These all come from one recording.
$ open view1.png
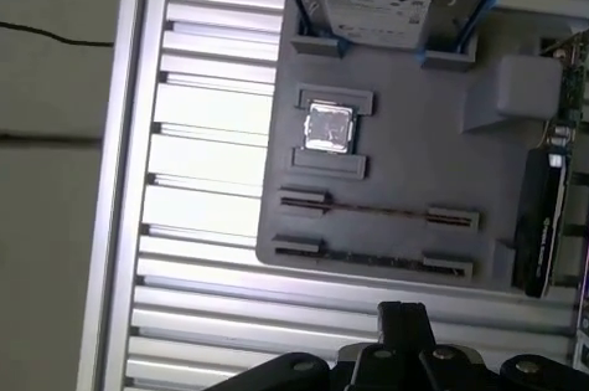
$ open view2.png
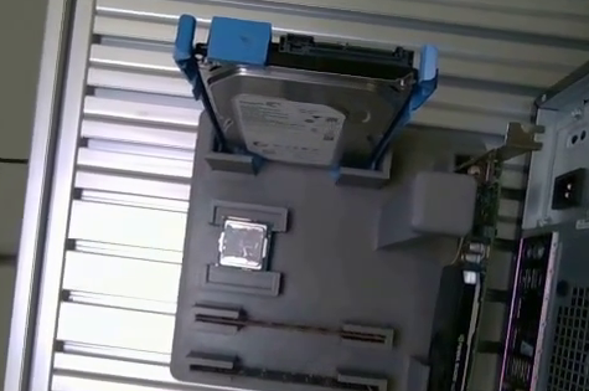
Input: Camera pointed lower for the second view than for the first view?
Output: no
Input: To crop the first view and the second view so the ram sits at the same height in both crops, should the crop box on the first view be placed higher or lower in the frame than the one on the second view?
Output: higher
